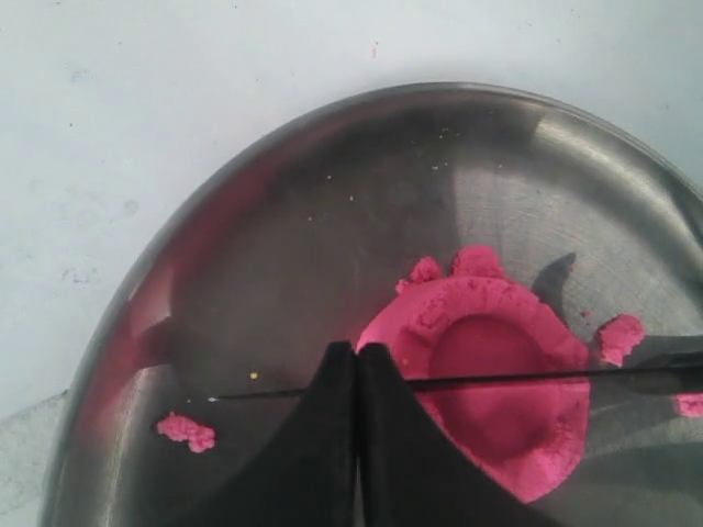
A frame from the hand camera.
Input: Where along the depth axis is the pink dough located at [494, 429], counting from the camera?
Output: 14.9 cm
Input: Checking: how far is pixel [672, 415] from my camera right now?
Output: 20.1 cm
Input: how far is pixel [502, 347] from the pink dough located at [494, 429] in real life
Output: 2.2 cm
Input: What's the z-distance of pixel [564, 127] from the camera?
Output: 20.6 cm
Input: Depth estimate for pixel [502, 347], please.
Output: 15.5 cm
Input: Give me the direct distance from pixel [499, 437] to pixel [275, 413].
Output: 6.2 cm
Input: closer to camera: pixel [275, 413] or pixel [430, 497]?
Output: pixel [430, 497]
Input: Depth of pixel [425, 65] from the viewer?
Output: 20.3 cm
